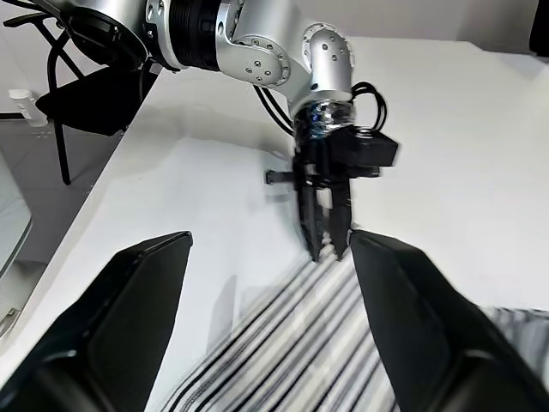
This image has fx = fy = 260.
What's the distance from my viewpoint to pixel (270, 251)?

26.6cm

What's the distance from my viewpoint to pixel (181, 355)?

20.1cm

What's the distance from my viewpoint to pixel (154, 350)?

7.3cm

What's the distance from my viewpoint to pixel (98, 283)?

6.2cm

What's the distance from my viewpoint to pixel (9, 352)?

19.4cm

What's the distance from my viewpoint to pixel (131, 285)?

6.3cm

